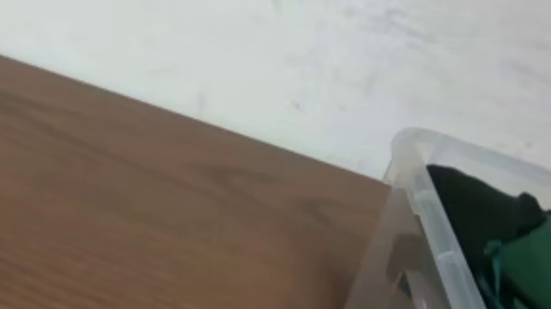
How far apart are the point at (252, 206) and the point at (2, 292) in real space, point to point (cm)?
Approx. 22.7 cm.
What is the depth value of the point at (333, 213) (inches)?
Approx. 21.5 in.
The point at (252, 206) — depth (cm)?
Approx. 50.7 cm.
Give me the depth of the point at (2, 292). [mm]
Approx. 324 mm.
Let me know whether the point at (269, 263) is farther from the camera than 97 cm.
No.
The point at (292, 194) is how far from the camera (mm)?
Approx. 548 mm.
